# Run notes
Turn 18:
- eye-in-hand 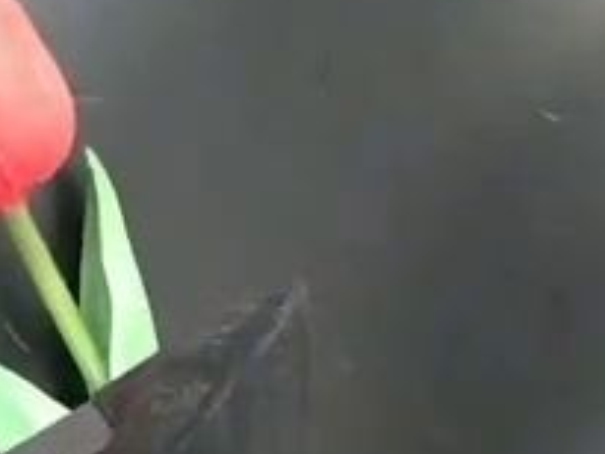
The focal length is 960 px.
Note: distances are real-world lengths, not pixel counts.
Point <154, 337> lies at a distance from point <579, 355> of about 13 centimetres.
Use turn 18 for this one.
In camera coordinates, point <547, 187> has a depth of 27 centimetres.
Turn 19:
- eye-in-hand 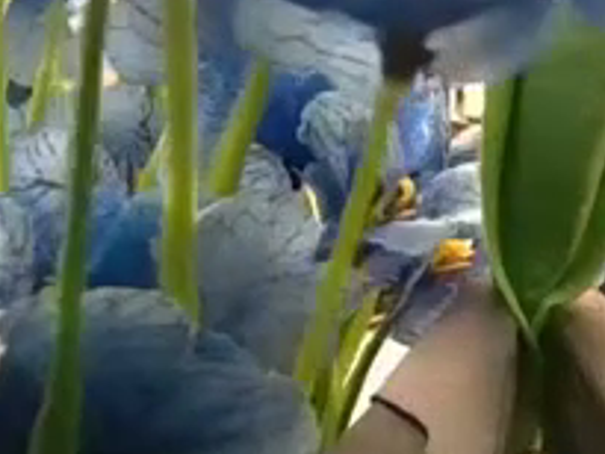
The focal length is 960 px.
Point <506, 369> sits 8 centimetres from the camera.
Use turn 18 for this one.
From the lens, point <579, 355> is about 27 centimetres away.
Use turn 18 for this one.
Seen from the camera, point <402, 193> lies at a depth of 24 centimetres.
